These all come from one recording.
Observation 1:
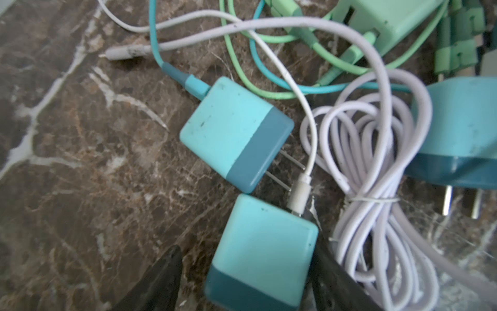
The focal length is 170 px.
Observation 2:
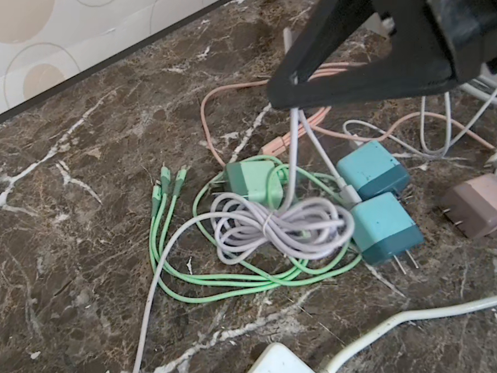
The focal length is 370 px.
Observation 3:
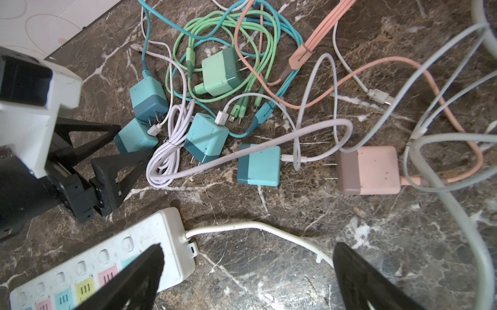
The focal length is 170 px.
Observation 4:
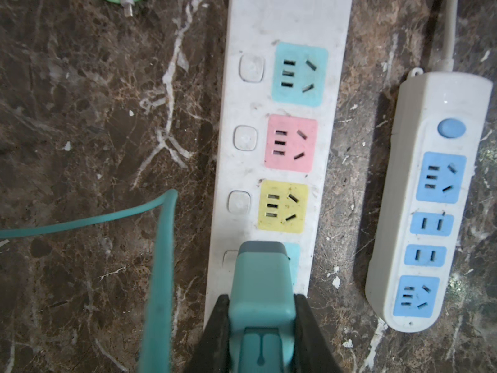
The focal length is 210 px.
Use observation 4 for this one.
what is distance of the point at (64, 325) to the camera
197 mm.
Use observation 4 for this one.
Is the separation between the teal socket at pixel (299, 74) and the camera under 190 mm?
Yes.
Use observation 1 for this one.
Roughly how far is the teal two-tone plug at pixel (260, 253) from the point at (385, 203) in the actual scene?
65 mm.
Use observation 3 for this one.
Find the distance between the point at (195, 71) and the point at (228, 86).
71 mm.
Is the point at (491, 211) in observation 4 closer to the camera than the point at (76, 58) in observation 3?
Yes.
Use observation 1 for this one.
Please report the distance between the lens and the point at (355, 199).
89 mm.
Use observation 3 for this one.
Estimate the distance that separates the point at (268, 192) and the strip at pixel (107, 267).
220 mm.
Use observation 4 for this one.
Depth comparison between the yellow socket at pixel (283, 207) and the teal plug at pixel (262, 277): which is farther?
The yellow socket.
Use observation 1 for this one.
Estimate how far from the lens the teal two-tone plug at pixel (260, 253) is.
78 mm.
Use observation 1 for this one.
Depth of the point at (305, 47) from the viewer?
118 mm.
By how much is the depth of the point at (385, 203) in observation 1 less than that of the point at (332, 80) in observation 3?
112 mm.
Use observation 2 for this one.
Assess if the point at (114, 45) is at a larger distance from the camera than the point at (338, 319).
Yes.
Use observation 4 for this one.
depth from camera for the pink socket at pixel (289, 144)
142 mm.
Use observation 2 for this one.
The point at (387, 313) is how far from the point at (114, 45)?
437 mm.
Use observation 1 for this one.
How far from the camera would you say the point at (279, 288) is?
75 mm.
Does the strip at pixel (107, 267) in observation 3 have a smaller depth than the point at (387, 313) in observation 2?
Yes.
